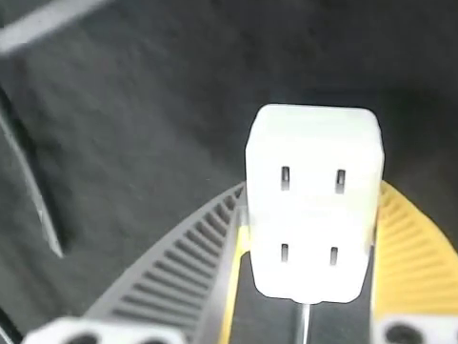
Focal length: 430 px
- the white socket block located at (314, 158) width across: 3.2 centimetres
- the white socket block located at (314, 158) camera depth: 10.0 centimetres
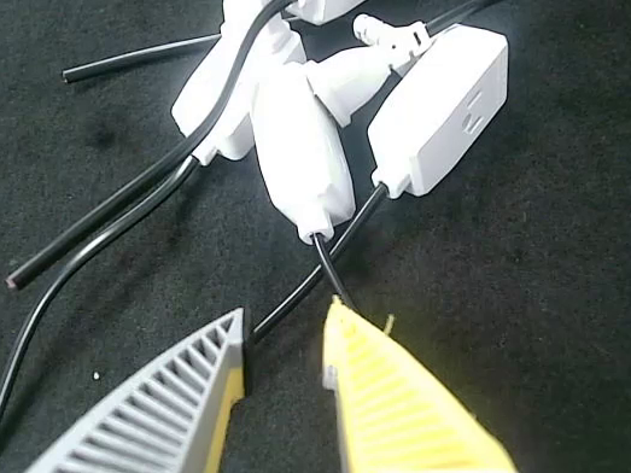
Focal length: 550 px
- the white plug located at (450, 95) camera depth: 16.1 centimetres
